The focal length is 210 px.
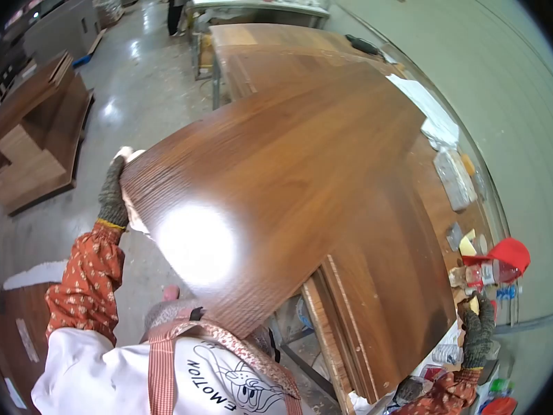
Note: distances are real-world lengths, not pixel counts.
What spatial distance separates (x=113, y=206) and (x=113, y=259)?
0.295ft

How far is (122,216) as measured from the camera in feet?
0.979

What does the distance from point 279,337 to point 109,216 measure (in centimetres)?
116.6

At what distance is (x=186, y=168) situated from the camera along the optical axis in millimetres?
337

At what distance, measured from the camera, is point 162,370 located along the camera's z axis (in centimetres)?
13.5

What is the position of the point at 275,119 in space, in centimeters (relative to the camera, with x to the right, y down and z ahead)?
(-0.2, -18.6, 42.5)

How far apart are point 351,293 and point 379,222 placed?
15.4cm

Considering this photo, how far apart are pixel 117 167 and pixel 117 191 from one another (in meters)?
0.043

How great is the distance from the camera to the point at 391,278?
372mm

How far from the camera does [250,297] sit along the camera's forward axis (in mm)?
288

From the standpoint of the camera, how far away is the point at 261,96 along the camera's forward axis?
456 millimetres

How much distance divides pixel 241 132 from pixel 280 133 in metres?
0.079

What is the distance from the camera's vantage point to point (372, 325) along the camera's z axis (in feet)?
1.079

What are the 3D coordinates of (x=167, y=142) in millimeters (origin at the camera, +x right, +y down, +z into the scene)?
(-204, -122, 349)

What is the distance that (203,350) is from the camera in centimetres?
19.5

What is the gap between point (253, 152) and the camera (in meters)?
0.382

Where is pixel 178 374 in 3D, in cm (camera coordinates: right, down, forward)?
(-9.5, 16.4, 14.3)

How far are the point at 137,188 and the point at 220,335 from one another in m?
0.265
